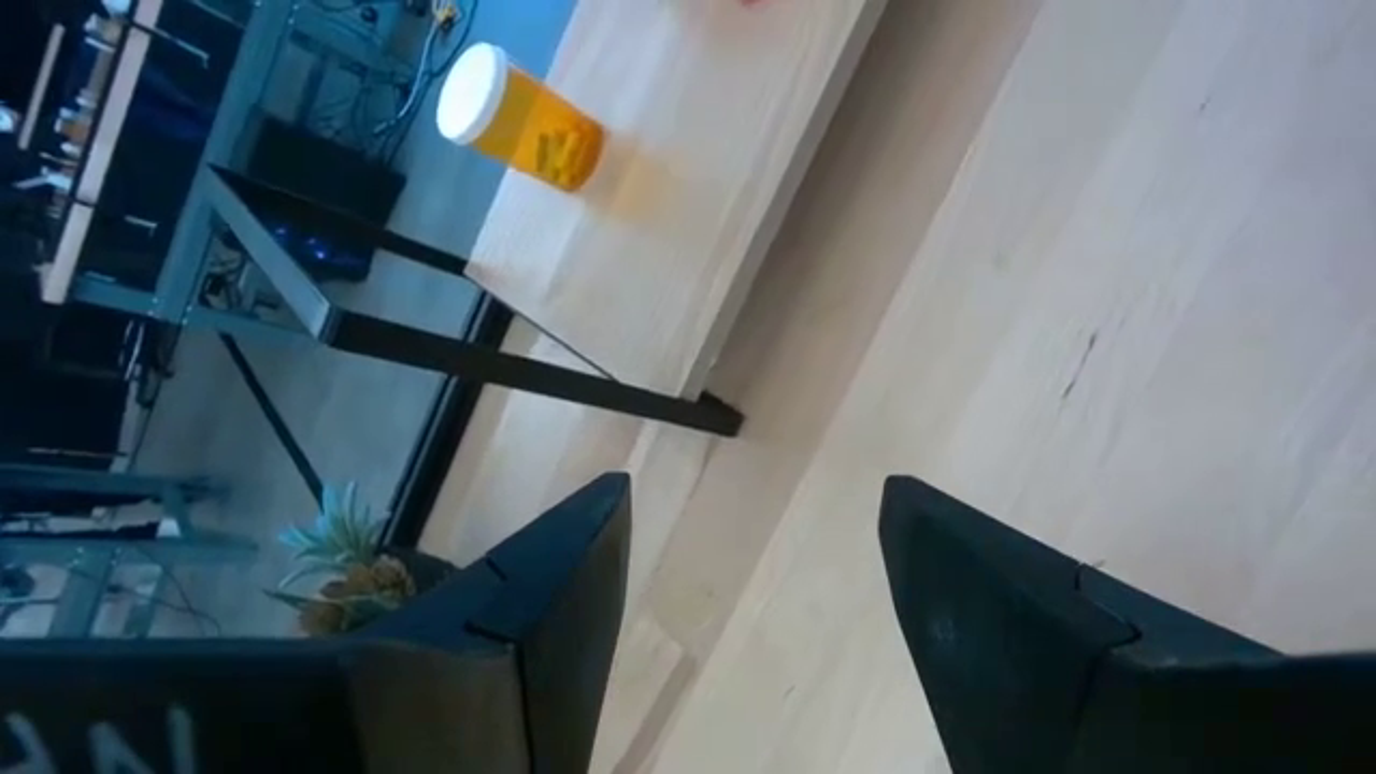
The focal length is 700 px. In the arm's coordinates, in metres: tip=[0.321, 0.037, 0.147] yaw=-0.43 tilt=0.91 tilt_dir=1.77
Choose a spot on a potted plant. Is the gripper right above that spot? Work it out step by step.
Potted plant: at (375, 577)
Where the gripper would land: (1018, 579)
Error right in the image ~ -0.295 m
Error up in the image ~ 0.013 m
Image right, in the arm's axes = (cos(yaw), sin(yaw)) = (cos(-0.43), sin(-0.43)) = (0.909, -0.417)
Image up, in the arm's axes = (-sin(yaw), cos(yaw)) = (0.417, 0.909)
Move = error right * image right + error up * image up = -0.295 * (0.909, -0.417) + 0.013 * (0.417, 0.909) = (-0.263, 0.135) m
Goal = tip + move = (0.321, 0.037) + (-0.263, 0.135) = (0.058, 0.172) m
Distance to move = sqrt((-0.263)**2 + 0.135**2) = 0.296 m
Lined up (within 0.02 m)? 0.296 >= 0.02, so no
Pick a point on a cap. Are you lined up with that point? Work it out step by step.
Cap: at (476, 82)
Where the gripper would land: (1018, 579)
Error right in the image ~ -0.169 m
Error up in the image ~ 0.220 m
Image right, in the arm's axes = (cos(yaw), sin(yaw)) = (cos(-0.43), sin(-0.43)) = (0.909, -0.417)
Image up, in the arm's axes = (-sin(yaw), cos(yaw)) = (0.417, 0.909)
Move = error right * image right + error up * image up = -0.169 * (0.909, -0.417) + 0.220 * (0.417, 0.909) = (-0.062, 0.270) m
Goal = tip + move = (0.321, 0.037) + (-0.062, 0.270) = (0.259, 0.307) m
Distance to move = sqrt((-0.062)**2 + 0.270**2) = 0.277 m
Lined up (within 0.02 m)? 0.277 >= 0.02, so no
